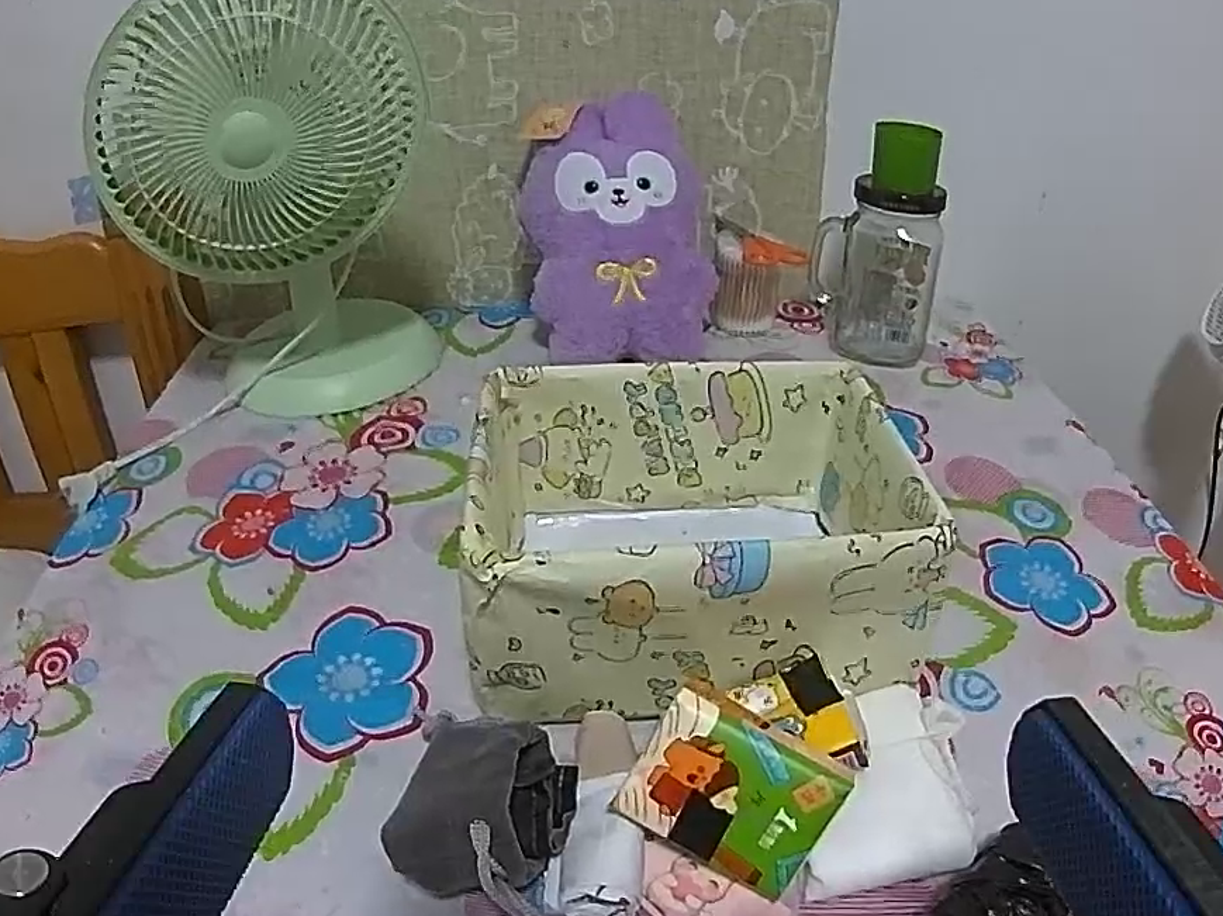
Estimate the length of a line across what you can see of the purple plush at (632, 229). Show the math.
Actual span ~ 12.4 cm
Endpoints: (535, 244), (697, 220)
Span in the image = sqrt((697 - 535)**2 + (244 - 220)**2) = 164 px
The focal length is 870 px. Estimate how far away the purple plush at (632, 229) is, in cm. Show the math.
Distance = focal length * actual span / span in the image = 870 * 12.4 / 164 = 65.8 cm
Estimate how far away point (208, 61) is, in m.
0.419
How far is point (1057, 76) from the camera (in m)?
0.694
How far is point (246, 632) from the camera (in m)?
0.405
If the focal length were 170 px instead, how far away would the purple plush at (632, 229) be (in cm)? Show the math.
Distance = focal length * actual span / span in the image = 170 * 12.4 / 164 = 12.9 cm
